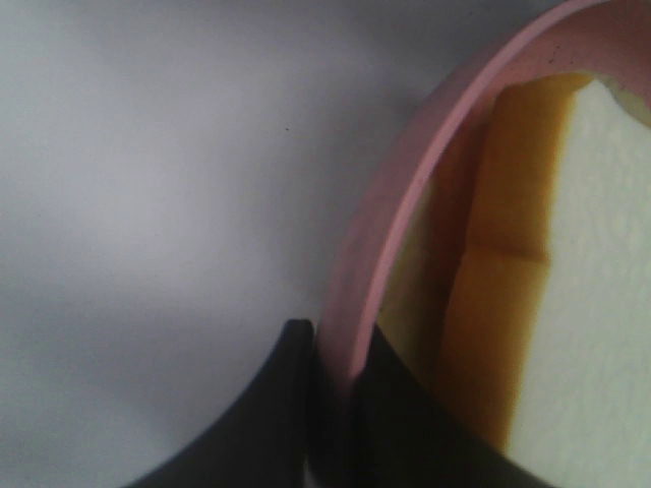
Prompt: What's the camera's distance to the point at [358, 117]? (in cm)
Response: It's roughly 24cm from the lens.

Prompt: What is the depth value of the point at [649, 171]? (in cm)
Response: Approximately 12cm.

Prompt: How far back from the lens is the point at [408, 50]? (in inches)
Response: That's 10in.

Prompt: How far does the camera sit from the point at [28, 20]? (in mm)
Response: 168mm from the camera.

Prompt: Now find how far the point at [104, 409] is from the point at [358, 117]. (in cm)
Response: Estimated: 17cm.

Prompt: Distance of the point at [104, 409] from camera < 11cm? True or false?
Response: false

